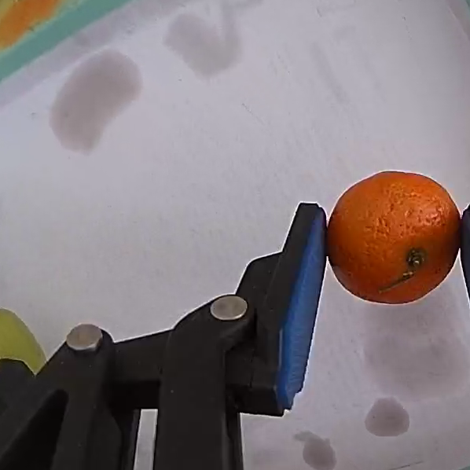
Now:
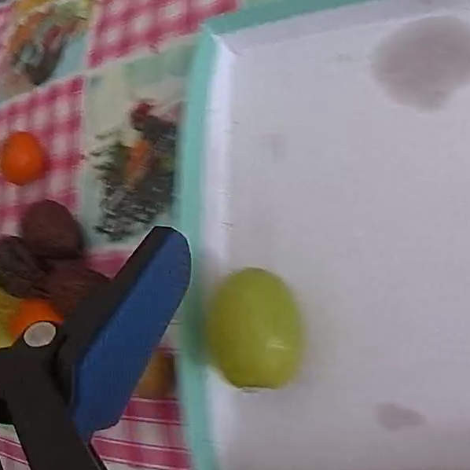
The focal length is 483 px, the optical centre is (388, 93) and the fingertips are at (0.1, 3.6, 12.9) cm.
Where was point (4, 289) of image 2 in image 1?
out of view
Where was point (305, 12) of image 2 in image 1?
[0, 81]
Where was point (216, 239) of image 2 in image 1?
out of view
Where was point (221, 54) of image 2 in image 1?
out of view
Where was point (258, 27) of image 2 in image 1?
out of view
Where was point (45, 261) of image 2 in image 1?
out of view
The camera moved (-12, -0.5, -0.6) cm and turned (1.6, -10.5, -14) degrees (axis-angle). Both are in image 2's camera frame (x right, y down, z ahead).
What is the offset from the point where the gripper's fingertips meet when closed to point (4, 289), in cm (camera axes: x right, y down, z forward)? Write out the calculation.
Same point in image 1: out of view, so can't triangulate
Estimated depth ≈ 19.4 cm
Right of the camera ≈ -22.0 cm
Down from the camera ≈ 11.2 cm
From the fingertips = (right, down, depth) - fingertips = (-22.0, 11.2, 19.4) - (0.1, 3.6, 12.9) = (-22.1, 7.6, 6.5) cm
Between the fingers? no
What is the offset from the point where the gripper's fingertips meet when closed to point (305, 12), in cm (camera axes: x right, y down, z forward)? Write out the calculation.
Same point in image 1: (0, 81)
Lens distortion: too large to triangulate
Estimated depth ≈ 23.4 cm
Right of the camera = (x - centre x) * depth / focal length = (305 - 388) * 23.4 / 483 = -4.0 cm
Down from the camera = (y - centre y) * depth / focal length = (12 - 93) * 23.4 / 483 = -3.9 cm
From the fingertips = (right, down, depth) - fingertips = (-4.0, -3.9, 23.4) - (0.1, 3.6, 12.9) = (-4.1, -7.5, 10.5) cm
Between the fingers? no
